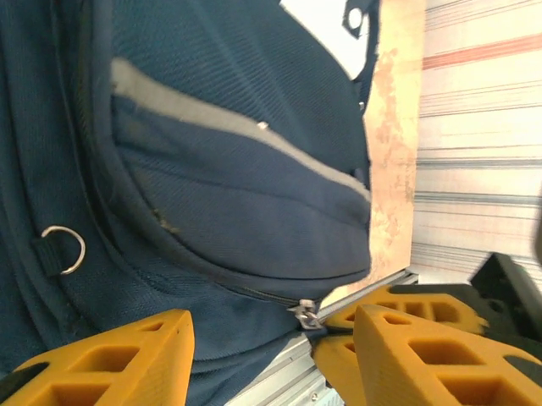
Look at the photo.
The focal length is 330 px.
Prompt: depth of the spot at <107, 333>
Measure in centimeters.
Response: 7.7

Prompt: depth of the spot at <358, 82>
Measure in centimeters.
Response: 27.7

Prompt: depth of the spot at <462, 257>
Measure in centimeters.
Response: 68.8

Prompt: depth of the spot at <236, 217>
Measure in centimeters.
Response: 12.1

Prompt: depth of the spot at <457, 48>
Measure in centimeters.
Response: 69.3

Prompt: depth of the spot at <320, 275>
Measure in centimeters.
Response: 14.8

